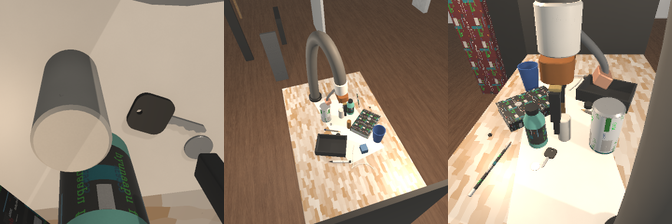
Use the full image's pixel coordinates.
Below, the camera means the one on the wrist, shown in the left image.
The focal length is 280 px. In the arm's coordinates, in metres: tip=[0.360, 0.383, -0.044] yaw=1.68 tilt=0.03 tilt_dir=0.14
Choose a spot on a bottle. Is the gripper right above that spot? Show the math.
Bottle: pixel (103, 193)
Going straight down, the gripper lands at: (69, 159)
Offset right in the picture ≈ 0.017 m
Offset up in the picture ≈ -0.033 m
Picture right, in the arm's axes = (cos(yaw), sin(yaw)) = (cos(1.68), sin(1.68)) = (-0.109, 0.994)
Picture up, in the arm's axes = (-sin(yaw), cos(yaw)) = (-0.994, -0.109)
Move = offset right · picture right + offset up · picture up = 0.017 · (-0.109, 0.994) + (-0.033) · (-0.994, -0.109) = (0.031, 0.020) m
Target = tip + move = (0.360, 0.383) + (0.031, 0.020) = (0.391, 0.403) m
Distance to move = √(0.031² + 0.020²) = 0.037 m
Lined up (within 0.02 m)? 0.037 ≥ 0.02, so no
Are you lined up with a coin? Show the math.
Coin: pixel (198, 146)
Going straight down, the gripper lands at: (69, 159)
Offset right in the picture ≈ 0.091 m
Offset up in the picture ≈ -0.047 m (measured parallel to the ground, though from here the point appears above the landing spot)
Picture right, in the arm's axes = (cos(yaw), sin(yaw)) = (cos(1.68), sin(1.68)) = (-0.109, 0.994)
Picture up, in the arm's axes = (-sin(yaw), cos(yaw)) = (-0.994, -0.109)
Move = offset right · picture right + offset up · picture up = 0.091 · (-0.109, 0.994) + (-0.047) · (-0.994, -0.109) = (0.037, 0.096) m
Target = tip + move = (0.360, 0.383) + (0.037, 0.096) = (0.397, 0.479) m
Distance to move = √(0.037² + 0.096²) = 0.103 m
Lined up (within 0.02 m)? 0.103 ≥ 0.02, so no
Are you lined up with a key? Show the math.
Key: pixel (157, 115)
Going straight down, the gripper lands at: (69, 159)
Offset right in the picture ≈ 0.058 m
Offset up in the picture ≈ -0.020 m (measured parallel to the ground, though from here the point appears above the landing spot)
Picture right, in the arm's axes = (cos(yaw), sin(yaw)) = (cos(1.68), sin(1.68)) = (-0.109, 0.994)
Picture up, in the arm's axes = (-sin(yaw), cos(yaw)) = (-0.994, -0.109)
Move = offset right · picture right + offset up · picture up = 0.058 · (-0.109, 0.994) + (-0.020) · (-0.994, -0.109) = (0.014, 0.060) m
Target = tip + move = (0.360, 0.383) + (0.014, 0.060) = (0.374, 0.443) m
Distance to move = √(0.014² + 0.060²) = 0.062 m
Lined up (within 0.02 m)? 0.062 ≥ 0.02, so no
